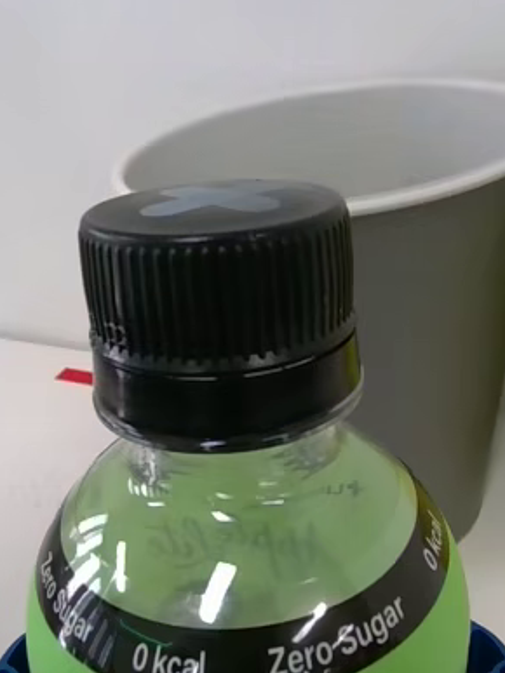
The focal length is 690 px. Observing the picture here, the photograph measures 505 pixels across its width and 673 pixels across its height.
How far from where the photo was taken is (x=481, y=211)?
267 mm

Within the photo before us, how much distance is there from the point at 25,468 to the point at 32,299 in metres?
0.198

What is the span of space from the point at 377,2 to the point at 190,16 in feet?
0.395

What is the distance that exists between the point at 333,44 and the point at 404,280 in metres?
0.214

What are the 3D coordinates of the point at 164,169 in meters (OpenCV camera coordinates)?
(-0.048, -0.091, 0.386)

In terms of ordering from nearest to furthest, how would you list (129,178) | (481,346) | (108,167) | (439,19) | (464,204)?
(464,204) → (481,346) → (129,178) → (439,19) → (108,167)

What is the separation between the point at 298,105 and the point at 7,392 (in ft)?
1.250

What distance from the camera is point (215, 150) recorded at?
1.337 ft

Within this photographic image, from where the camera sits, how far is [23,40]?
0.511 metres

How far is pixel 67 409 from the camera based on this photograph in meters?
0.591

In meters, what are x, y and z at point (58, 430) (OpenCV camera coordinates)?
(-0.161, 0.078, 0.563)

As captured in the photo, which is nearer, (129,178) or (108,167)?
(129,178)

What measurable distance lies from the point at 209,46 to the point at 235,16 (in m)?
0.026

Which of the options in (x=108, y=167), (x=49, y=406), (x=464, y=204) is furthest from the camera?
(x=49, y=406)

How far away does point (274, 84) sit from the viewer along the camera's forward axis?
0.451m

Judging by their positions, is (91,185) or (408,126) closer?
(408,126)

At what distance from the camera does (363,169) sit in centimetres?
41.8

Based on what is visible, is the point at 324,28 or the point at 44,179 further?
the point at 44,179

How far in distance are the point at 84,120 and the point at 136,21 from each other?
8.9 centimetres

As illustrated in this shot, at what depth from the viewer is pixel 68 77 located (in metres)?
0.513

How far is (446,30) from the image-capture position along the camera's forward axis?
39.5 centimetres

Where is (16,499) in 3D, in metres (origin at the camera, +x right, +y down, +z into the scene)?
(-0.173, 0.120, 0.492)

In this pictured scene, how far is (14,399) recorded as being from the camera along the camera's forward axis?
2.023 feet
